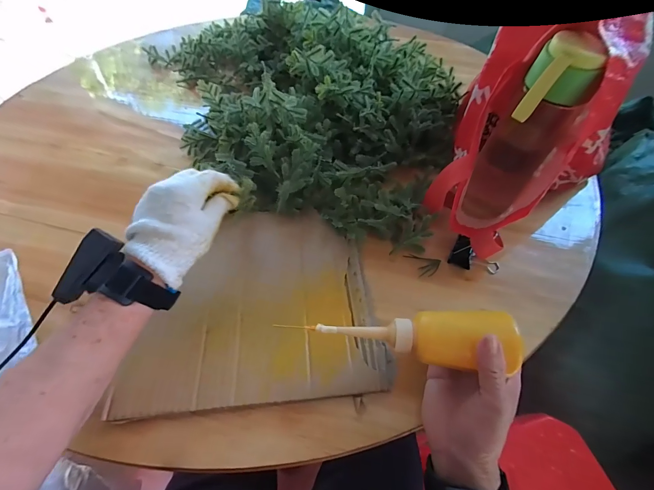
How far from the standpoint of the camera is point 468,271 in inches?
15.58

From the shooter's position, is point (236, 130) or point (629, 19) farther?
point (236, 130)

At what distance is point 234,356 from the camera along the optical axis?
12.71 inches

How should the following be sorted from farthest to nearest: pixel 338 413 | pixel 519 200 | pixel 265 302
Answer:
1. pixel 519 200
2. pixel 265 302
3. pixel 338 413

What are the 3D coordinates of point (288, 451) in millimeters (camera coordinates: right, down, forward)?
(-36, 192, 285)

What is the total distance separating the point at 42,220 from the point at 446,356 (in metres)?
0.580

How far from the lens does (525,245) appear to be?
42.6 centimetres

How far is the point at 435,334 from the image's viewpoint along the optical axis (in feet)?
0.871

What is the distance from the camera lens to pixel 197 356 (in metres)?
0.322

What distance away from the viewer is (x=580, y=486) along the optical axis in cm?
48.8

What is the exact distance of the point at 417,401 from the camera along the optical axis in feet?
1.008

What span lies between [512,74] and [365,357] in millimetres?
357

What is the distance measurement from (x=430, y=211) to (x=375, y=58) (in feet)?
1.023

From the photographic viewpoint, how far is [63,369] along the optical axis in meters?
0.243

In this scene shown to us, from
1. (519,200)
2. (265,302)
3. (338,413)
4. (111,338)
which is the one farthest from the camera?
(519,200)

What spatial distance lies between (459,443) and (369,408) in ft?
0.285

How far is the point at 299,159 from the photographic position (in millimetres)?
441

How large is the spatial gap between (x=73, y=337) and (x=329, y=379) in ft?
0.751

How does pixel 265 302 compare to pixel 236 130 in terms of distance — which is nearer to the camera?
pixel 265 302

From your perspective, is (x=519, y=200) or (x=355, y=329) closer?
(x=355, y=329)

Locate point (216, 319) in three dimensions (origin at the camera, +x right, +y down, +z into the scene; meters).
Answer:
(-0.124, 0.084, 0.344)

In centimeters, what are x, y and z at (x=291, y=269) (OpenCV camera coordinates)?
(-4.5, 3.1, 39.1)

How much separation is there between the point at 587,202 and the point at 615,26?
0.292 m
